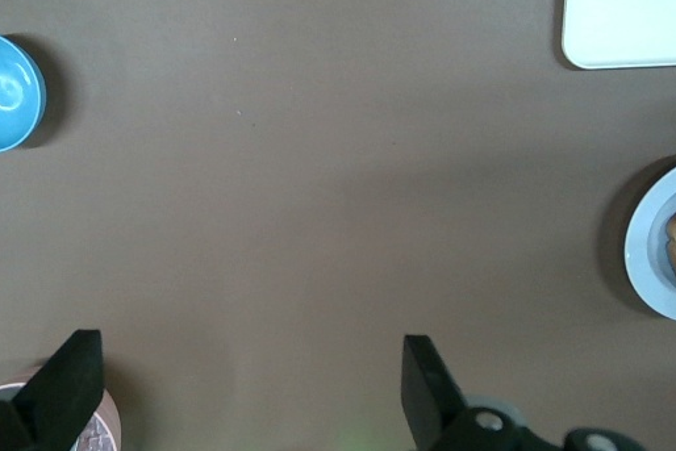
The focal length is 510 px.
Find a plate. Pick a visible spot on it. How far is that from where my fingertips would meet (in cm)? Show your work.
Where the fingertips would meet: at (253, 362), depth ≈ 16.4 cm
Plate: at (651, 272), depth ≈ 62.1 cm
Ahead = object depth − fingertip depth = 62.1 − 16.4 = 45.7 cm
Right of the fingertips ≈ 46.0 cm
Down from the fingertips ≈ 6.4 cm
Distance = √(ahead² + right² + down²) = √(45.7² + 46.0² + 6.4²) = 65.2 cm
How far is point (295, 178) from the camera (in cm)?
63.1
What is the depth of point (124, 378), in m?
0.69
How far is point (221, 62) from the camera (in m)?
0.60
